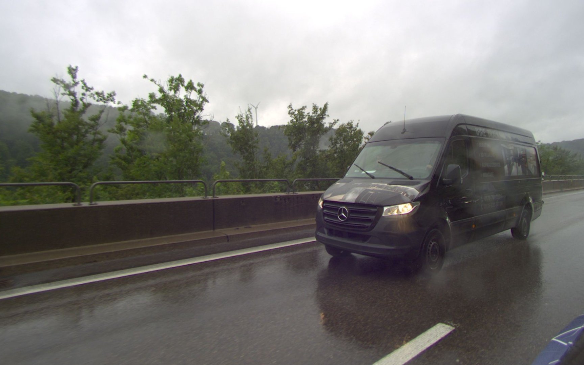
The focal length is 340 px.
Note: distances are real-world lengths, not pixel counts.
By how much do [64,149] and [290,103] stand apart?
1221 centimetres

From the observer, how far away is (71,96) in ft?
55.2

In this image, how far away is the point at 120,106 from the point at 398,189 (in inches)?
802

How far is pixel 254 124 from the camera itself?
56.1 feet

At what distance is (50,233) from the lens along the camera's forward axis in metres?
5.73

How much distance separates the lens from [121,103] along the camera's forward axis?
20467mm

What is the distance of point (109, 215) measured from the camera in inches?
248

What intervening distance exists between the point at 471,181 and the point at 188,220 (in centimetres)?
555

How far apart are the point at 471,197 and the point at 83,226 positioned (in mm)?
6780

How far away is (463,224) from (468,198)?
1.70 ft

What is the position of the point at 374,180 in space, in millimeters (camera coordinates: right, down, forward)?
(1357, -34, 5527)

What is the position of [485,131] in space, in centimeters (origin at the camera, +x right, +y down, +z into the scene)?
(369, -93, 637)

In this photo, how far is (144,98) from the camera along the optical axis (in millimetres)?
20374

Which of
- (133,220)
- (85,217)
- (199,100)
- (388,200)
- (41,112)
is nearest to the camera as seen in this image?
(388,200)

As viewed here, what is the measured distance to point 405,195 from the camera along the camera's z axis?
16.1 feet

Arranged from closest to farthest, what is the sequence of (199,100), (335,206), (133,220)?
1. (335,206)
2. (133,220)
3. (199,100)

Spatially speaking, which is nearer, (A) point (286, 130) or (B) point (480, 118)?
(B) point (480, 118)

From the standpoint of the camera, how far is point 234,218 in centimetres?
804

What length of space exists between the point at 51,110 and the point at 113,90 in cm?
328

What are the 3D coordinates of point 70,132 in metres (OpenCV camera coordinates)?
(-10.58, -2.29, 16.03)

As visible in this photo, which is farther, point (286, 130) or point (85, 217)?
point (286, 130)

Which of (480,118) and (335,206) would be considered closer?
(335,206)

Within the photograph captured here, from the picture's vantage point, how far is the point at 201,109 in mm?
21146
